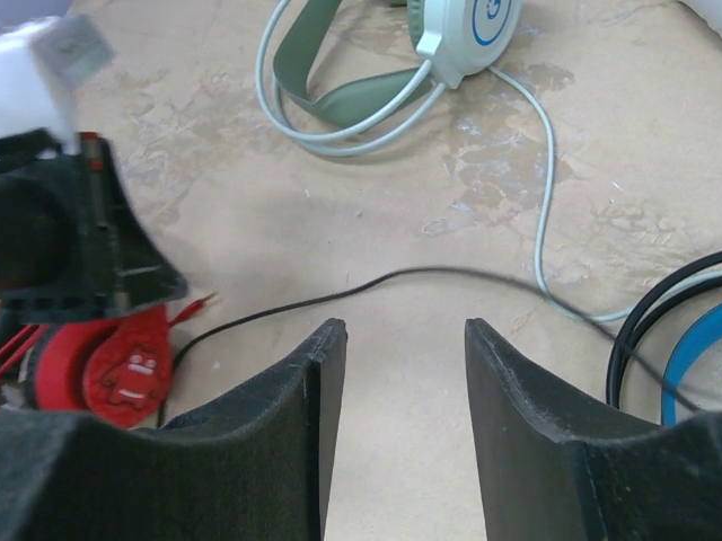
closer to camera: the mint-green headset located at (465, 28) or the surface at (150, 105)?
mint-green headset located at (465, 28)
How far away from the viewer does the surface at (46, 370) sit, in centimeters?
31.7
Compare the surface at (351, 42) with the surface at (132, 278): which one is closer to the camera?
surface at (132, 278)
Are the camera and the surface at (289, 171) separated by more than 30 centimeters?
yes
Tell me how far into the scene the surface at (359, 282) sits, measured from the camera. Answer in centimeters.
36.3
